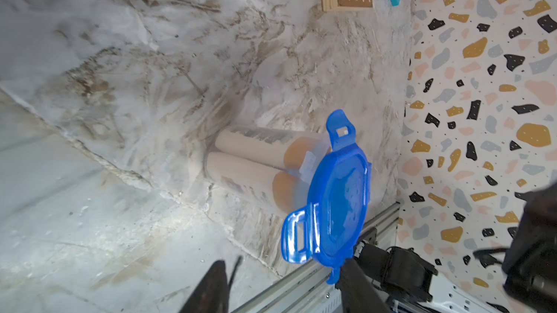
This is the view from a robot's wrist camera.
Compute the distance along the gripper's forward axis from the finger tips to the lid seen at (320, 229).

It's 5.5 cm.

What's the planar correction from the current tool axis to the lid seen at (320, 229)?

It's 2.1 cm right and 3.8 cm down.

